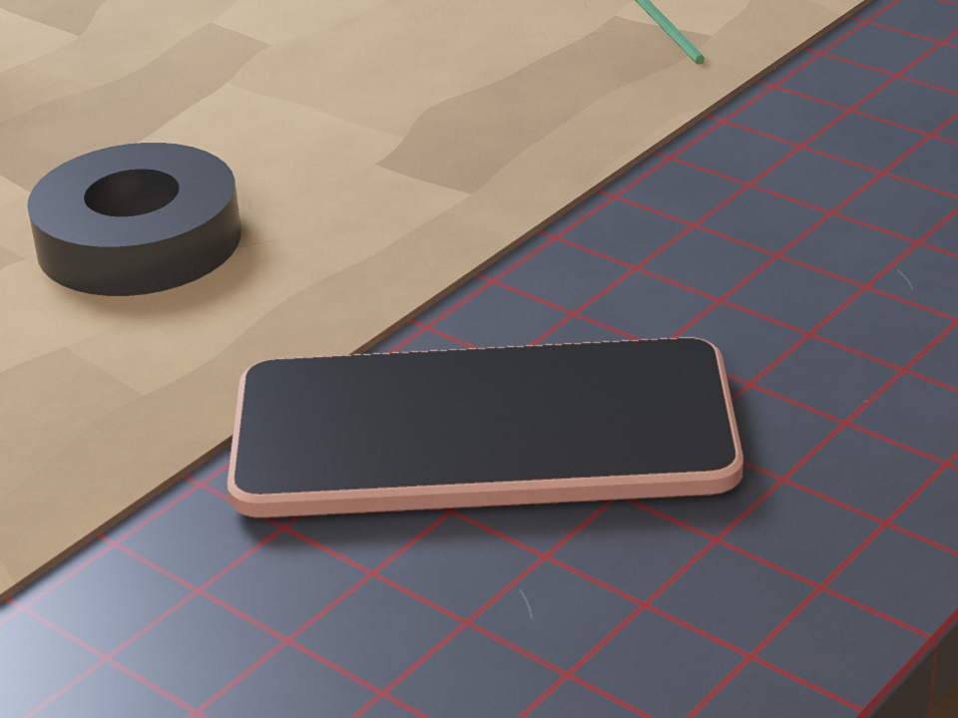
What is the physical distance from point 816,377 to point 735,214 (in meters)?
0.10

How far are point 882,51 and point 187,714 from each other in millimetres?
421

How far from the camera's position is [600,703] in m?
0.54

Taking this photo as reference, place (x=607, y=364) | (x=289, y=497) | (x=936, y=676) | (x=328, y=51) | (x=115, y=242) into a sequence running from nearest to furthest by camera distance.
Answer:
(x=936, y=676) < (x=289, y=497) < (x=607, y=364) < (x=115, y=242) < (x=328, y=51)

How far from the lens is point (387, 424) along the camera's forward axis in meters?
0.62

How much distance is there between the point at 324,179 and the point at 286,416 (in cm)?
15.4

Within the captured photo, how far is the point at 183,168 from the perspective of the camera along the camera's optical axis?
28.66 inches

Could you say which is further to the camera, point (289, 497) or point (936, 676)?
point (289, 497)

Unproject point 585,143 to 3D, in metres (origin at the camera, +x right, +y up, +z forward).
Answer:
(0.038, 0.078, 0.769)

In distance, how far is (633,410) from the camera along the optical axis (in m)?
0.62

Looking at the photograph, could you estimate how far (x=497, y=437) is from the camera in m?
0.61

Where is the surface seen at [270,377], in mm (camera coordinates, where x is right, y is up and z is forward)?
(-63, -6, 641)

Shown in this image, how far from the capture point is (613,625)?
0.56 m

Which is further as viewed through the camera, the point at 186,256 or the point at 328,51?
the point at 328,51

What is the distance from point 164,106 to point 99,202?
3.58 inches

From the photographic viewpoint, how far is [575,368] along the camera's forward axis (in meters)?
0.64

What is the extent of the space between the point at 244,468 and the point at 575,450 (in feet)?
0.31

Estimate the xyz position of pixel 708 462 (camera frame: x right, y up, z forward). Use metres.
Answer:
(0.064, -0.029, 0.597)

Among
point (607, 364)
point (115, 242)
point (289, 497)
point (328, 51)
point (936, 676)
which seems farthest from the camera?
point (328, 51)

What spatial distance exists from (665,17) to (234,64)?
0.17 m

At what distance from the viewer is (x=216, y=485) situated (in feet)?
2.02

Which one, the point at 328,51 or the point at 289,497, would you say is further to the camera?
the point at 328,51

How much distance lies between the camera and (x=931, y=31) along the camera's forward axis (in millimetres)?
836
